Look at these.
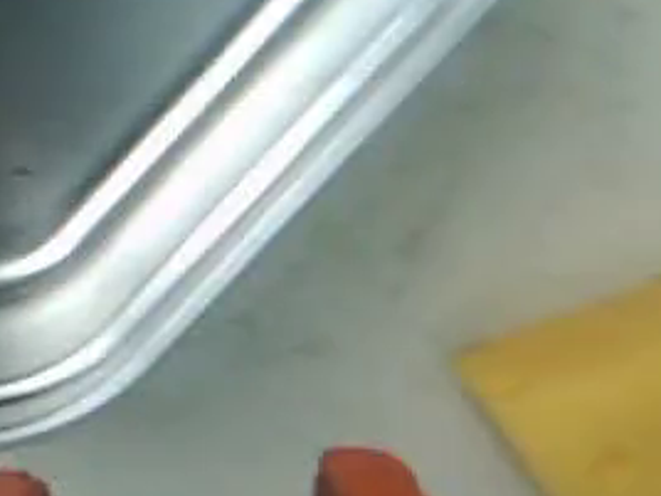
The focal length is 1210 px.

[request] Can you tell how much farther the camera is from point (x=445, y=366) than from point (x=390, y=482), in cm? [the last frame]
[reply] 16.0 centimetres
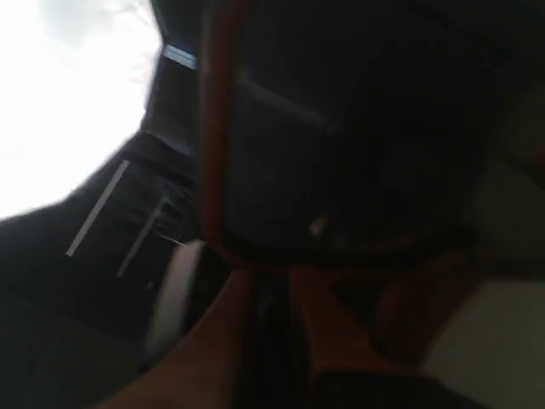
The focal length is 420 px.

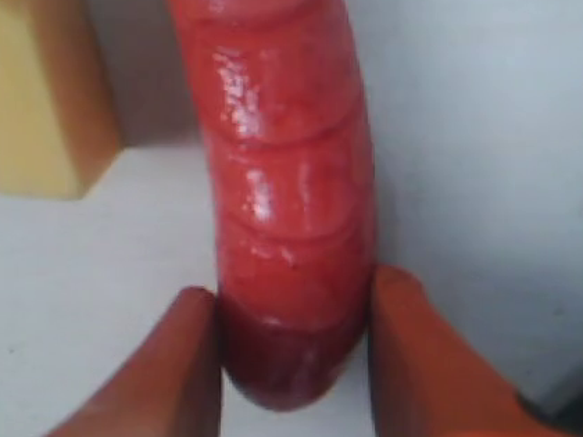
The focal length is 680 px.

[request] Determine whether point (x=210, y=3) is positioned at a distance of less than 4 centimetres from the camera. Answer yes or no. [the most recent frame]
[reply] no
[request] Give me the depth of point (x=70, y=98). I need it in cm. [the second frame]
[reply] 98.9 centimetres
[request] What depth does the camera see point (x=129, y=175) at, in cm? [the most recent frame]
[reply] 13.2 centimetres
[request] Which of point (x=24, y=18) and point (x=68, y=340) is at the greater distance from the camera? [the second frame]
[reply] point (x=68, y=340)
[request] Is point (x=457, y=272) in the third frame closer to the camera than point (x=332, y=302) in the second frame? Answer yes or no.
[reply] no
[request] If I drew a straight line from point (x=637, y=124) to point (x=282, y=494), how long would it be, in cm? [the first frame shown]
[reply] 11.0 centimetres
